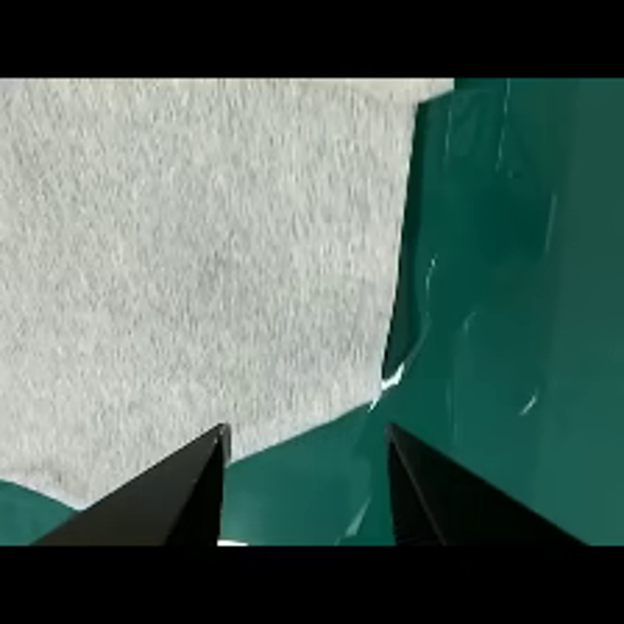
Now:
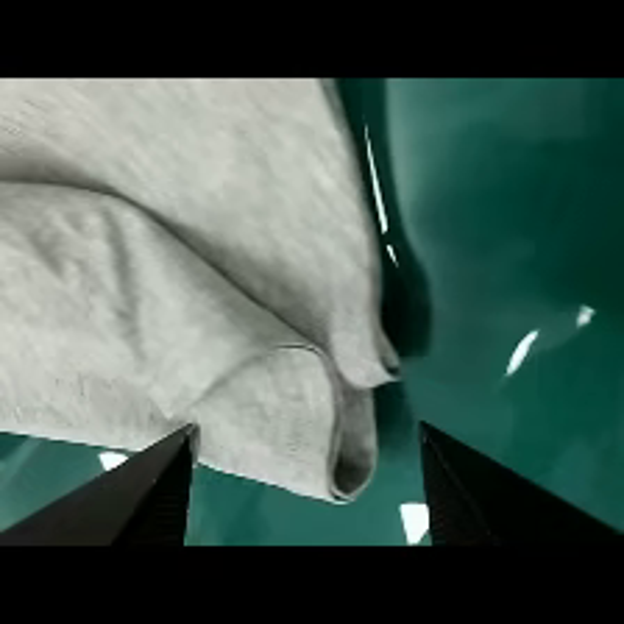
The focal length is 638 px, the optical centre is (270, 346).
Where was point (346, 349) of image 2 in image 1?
moved
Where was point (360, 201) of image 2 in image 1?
moved
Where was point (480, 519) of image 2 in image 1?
on the gripper
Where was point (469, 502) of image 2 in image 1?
on the gripper
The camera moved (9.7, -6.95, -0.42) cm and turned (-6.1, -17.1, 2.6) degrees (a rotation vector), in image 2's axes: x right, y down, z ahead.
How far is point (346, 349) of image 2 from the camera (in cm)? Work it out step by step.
In image 1: it moved, so can't triangulate
Estimated depth ~ 23.0 cm
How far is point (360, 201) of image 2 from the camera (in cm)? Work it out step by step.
In image 1: it moved, so can't triangulate
Estimated depth ~ 20.3 cm
